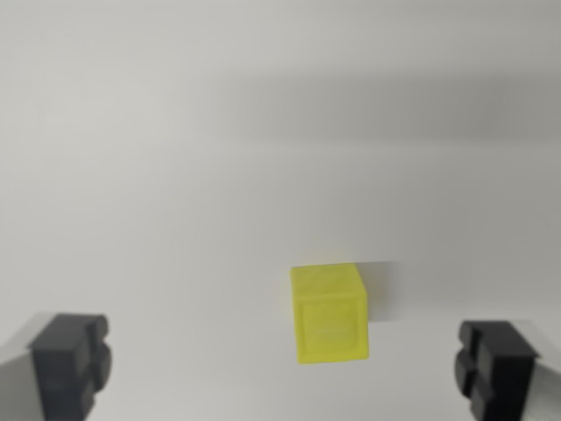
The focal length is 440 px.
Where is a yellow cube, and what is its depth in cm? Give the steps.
Position in the image: (330, 302)
Opposite edges: (327, 265), (334, 361)
Size in the image = √((334 - 327)² + (361 - 265)²) = 96 px
True size ≈ 7.3 cm
Depth = focal length · true size / size in the image = 440 · 7.3 / 96 = 33.5 cm
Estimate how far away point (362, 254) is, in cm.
36.3
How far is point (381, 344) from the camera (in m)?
0.39
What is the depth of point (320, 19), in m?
0.31
